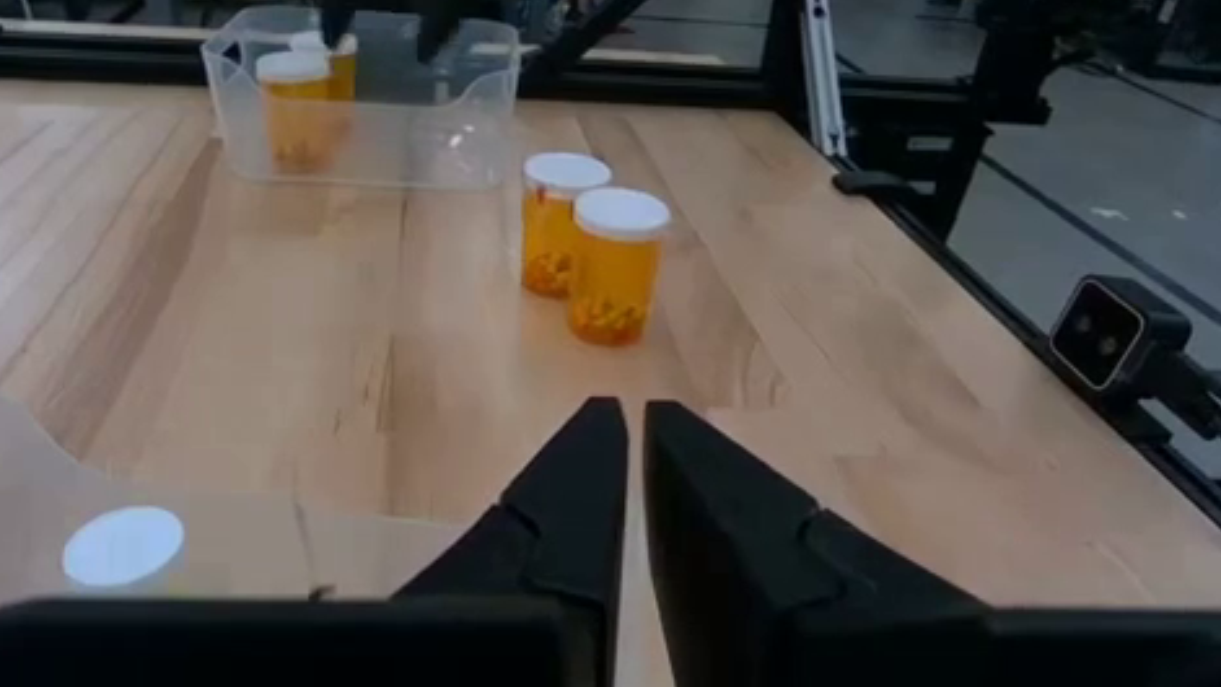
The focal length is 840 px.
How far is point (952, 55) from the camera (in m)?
3.131
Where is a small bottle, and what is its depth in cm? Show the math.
Location: (623, 219)
Endpoints: (615, 344), (623, 189)
Apparent size = √((623 - 615)² + (344 - 189)²) = 155 px
Physical size ≈ 7.7 cm
Depth = focal length · physical size / apparent size = 840 · 7.7 / 155 = 41.7 cm
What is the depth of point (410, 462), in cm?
33.7
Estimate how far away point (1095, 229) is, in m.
2.397
